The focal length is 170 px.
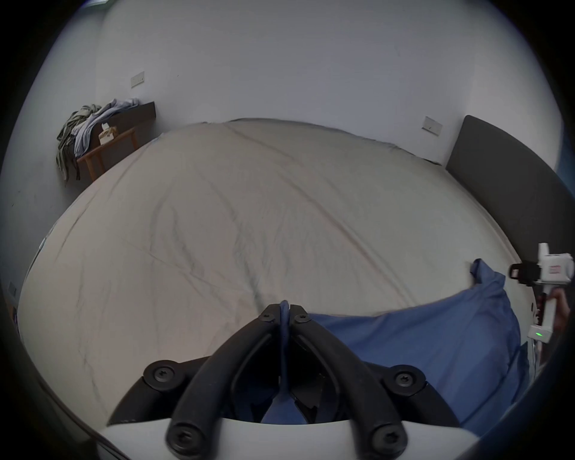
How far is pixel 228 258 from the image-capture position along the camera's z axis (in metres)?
0.232

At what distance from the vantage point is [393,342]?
0.159 metres

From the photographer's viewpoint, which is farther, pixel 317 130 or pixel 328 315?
pixel 317 130

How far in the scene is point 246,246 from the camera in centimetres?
24.8

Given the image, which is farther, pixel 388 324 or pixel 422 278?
pixel 422 278

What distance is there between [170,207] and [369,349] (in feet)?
1.351

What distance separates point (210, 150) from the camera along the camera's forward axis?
51.7cm

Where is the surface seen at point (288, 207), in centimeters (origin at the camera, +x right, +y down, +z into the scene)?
(0.2, -4.4, 31.8)

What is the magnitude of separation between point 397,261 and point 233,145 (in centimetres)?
60.4

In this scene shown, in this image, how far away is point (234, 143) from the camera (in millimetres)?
568

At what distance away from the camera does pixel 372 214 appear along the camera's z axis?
332mm

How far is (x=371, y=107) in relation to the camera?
2.547ft

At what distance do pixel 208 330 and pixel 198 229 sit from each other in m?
0.167

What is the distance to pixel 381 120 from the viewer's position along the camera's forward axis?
2.689ft

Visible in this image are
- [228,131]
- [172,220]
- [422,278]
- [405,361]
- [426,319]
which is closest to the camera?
[405,361]

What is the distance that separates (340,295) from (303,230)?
0.120 metres

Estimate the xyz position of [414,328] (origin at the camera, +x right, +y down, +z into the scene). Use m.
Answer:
(0.177, 0.135, 0.168)

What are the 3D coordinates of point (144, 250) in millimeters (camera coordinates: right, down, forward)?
(-241, 33, 219)

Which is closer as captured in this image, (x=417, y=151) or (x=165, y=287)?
(x=165, y=287)

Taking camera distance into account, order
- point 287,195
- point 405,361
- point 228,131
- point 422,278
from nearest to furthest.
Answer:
point 405,361
point 422,278
point 287,195
point 228,131

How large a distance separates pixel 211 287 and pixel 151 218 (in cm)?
21.4

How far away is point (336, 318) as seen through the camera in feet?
0.590

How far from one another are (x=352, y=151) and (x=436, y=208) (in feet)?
1.284
